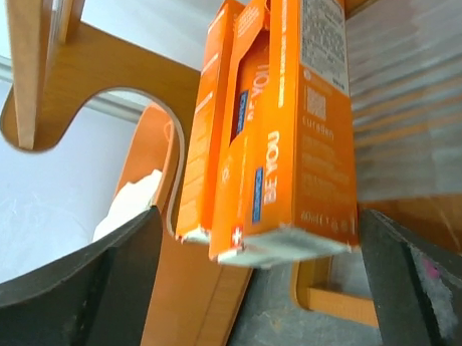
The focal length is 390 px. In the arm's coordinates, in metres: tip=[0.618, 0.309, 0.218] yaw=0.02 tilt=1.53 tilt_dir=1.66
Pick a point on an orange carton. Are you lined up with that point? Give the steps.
Orange carton: pixel (200, 181)
Spot straight below the gripper: (261, 219)
Error right in the image ≈ -0.059 m
Error up in the image ≈ 0.049 m
Image right, in the arm's axes = (cos(yaw), sin(yaw)) = (cos(0.02), sin(0.02)) = (1.000, 0.020)
Image up, in the arm's axes = (-sin(yaw), cos(yaw)) = (-0.020, 1.000)
Move = error right * image right + error up * image up = -0.059 * (1.000, 0.020) + 0.049 * (-0.020, 1.000) = (-0.060, 0.048) m
New position = tip + move = (0.618, 0.309) + (-0.060, 0.048) = (0.558, 0.357) m
Distance to move = sqrt((-0.060)^2 + 0.048^2) = 0.077 m
Lined up (within 0.02 m)? 0.077 >= 0.02, so no
